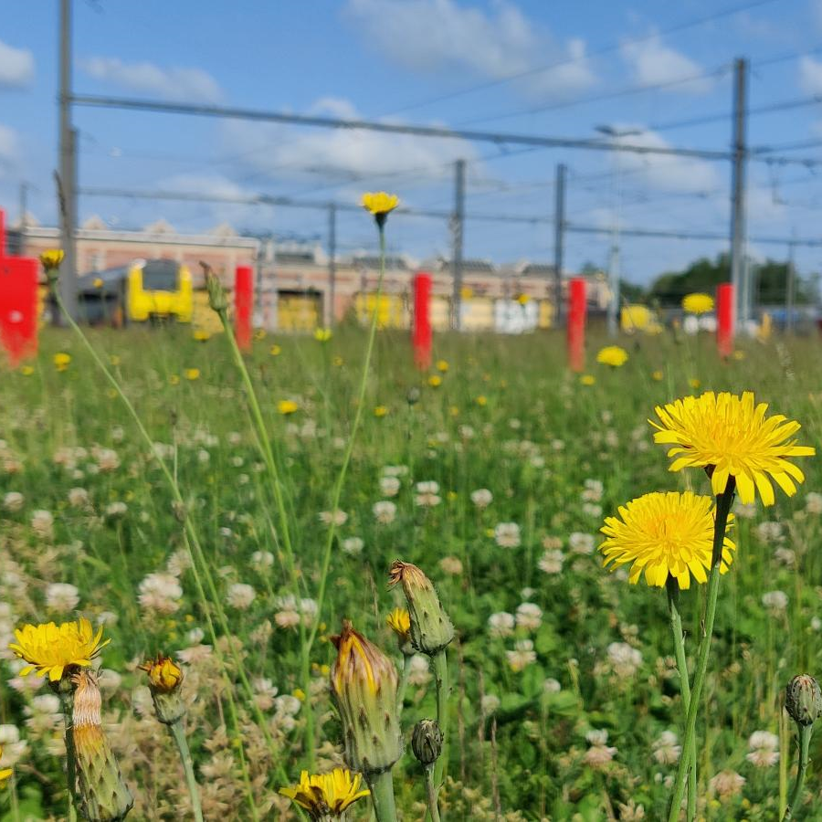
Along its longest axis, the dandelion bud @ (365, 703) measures 27mm.
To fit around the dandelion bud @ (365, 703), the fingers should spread 10mm.
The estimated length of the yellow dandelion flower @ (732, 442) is 29mm.
